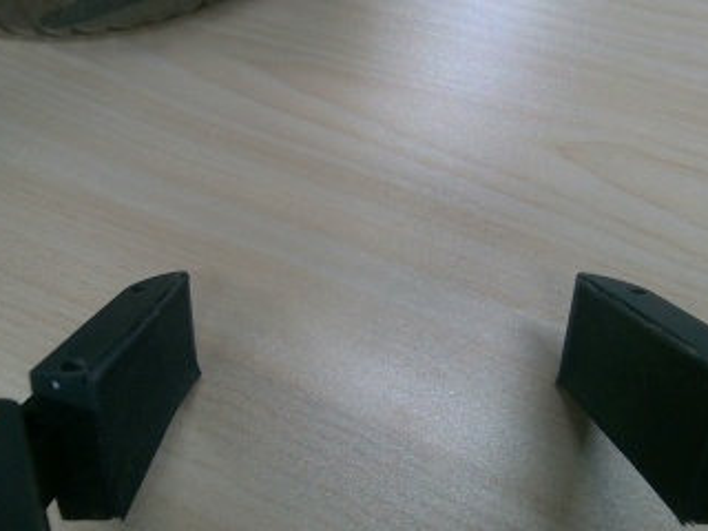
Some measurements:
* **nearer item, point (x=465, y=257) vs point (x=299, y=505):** Point (x=299, y=505)
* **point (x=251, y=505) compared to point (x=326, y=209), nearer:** Point (x=251, y=505)
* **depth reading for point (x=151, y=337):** 73 millimeters
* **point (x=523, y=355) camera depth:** 111 millimeters
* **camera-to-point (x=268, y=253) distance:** 121 millimeters
